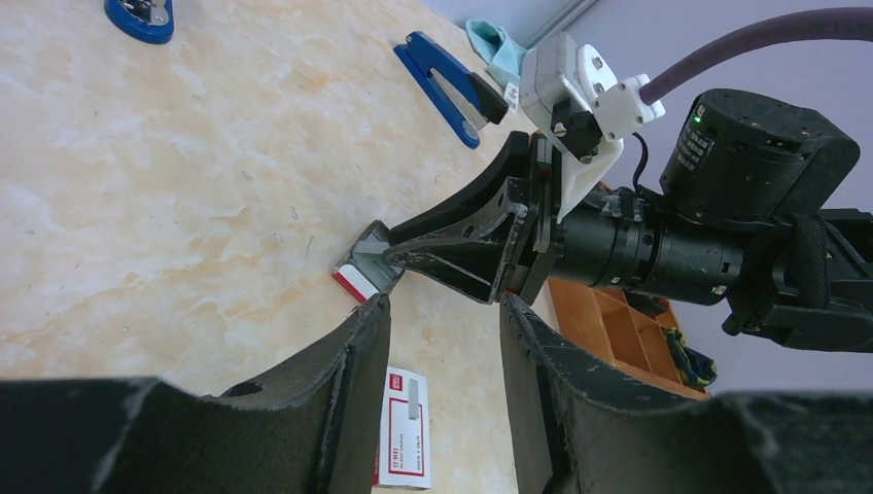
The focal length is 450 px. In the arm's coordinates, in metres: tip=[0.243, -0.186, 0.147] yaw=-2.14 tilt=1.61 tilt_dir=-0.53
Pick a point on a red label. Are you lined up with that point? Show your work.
Red label: at (398, 381)
Going straight down, the gripper lands at: (265, 422)
Error right in the picture ≈ 0.072 m
Error up in the picture ≈ 0.043 m
Picture right, in the arm's axes = (cos(yaw), sin(yaw)) = (cos(-2.14), sin(-2.14)) = (-0.539, -0.842)
Picture up, in the arm's axes = (-sin(yaw), cos(yaw)) = (0.842, -0.539)
Move = error right × picture right + error up × picture up = 0.072 × (-0.539, -0.842) + 0.043 × (0.842, -0.539) = (-0.003, -0.084) m
New position = tip + move = (0.243, -0.186) + (-0.003, -0.084) = (0.240, -0.270) m
Length of the move = √((-0.003)² + (-0.084)²) = 0.084 m
Lined up (within 0.02 m)? 0.084 ≥ 0.02, so no
